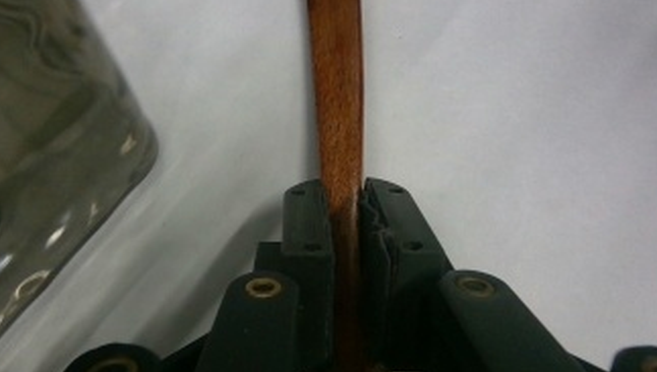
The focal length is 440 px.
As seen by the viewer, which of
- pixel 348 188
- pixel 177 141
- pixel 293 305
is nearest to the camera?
pixel 293 305

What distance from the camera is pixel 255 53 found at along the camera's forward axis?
0.128 metres

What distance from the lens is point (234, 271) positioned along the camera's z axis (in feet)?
0.350

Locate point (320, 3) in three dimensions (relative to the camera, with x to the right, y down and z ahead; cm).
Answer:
(-0.3, -5.1, 12.6)

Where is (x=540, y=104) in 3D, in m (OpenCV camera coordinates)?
(0.061, -0.023, 0.132)

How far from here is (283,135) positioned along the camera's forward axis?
0.395ft

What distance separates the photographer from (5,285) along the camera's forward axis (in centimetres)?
8.3

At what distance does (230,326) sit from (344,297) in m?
0.031

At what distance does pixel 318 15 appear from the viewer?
0.411 feet

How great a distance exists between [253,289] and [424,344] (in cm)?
3.0

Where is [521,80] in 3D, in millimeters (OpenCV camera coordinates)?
(57, -31, 135)

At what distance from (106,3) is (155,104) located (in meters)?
0.038

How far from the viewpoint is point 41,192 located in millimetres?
77

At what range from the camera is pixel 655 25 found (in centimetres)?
14.7

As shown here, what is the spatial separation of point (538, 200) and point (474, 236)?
21mm

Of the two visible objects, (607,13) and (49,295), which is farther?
(607,13)

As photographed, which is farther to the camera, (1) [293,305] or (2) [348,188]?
(2) [348,188]

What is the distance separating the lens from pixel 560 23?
14.3 cm

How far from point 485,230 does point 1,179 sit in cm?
10.6

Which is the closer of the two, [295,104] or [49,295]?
[49,295]

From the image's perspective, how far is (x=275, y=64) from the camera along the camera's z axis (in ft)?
0.419

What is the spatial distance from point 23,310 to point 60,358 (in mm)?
14

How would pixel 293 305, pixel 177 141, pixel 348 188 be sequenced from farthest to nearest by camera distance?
pixel 177 141, pixel 348 188, pixel 293 305
